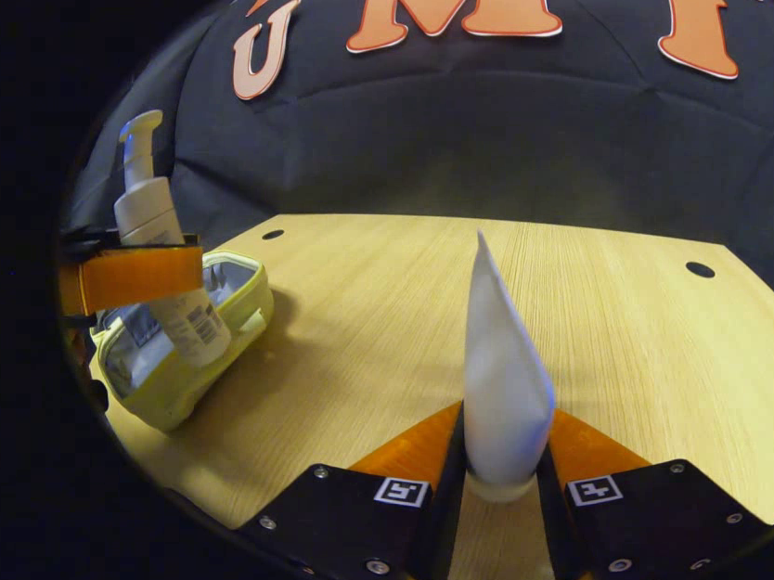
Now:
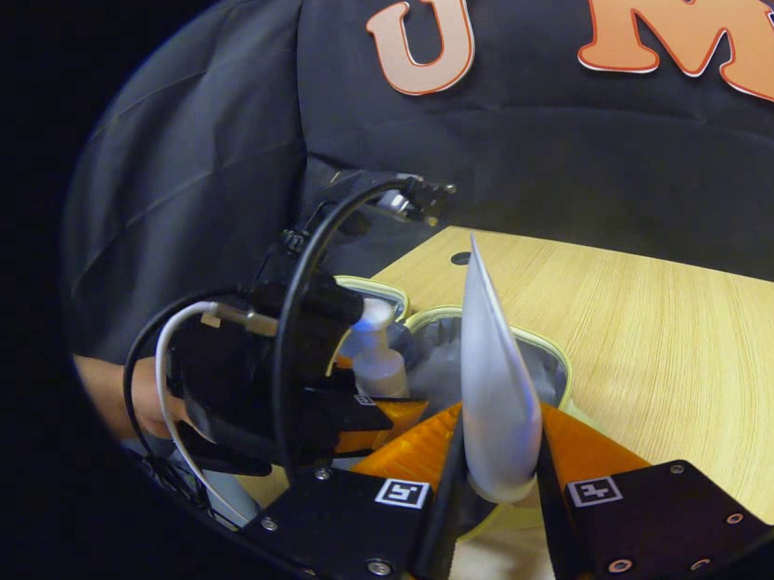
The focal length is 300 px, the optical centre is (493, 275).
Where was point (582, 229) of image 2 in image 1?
[366, 195]
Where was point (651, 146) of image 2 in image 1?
[403, 104]
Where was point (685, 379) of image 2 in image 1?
[414, 304]
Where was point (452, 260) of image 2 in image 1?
[264, 238]
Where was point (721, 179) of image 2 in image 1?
[475, 119]
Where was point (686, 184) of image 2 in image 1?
[441, 132]
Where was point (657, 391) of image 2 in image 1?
[377, 315]
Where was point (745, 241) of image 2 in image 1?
[523, 178]
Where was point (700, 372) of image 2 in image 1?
[436, 299]
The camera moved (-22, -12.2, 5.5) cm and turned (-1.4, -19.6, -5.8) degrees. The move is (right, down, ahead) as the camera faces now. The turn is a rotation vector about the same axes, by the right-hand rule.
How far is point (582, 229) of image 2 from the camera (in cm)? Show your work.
Match in image 1: (366, 195)
Lens distortion: too large to triangulate
Depth ≈ 57.8 cm
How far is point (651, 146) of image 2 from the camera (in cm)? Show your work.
Match in image 1: (403, 104)
Lens distortion: too large to triangulate
Depth ≈ 38.5 cm
